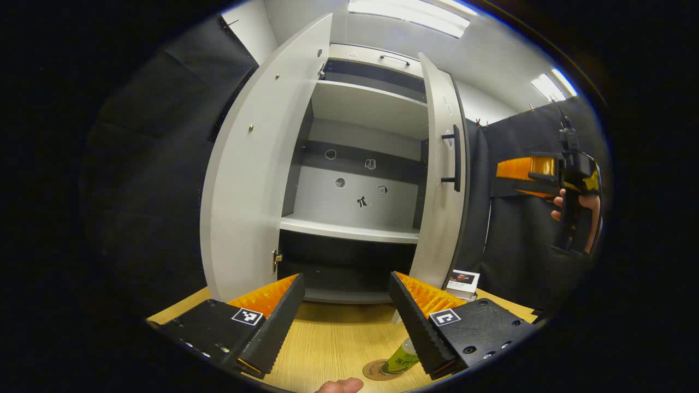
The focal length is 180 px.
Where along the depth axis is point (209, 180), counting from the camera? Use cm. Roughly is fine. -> 10 cm, roughly.
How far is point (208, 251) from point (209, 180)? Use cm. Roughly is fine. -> The distance is about 6 cm.
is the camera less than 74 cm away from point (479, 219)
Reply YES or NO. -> NO.
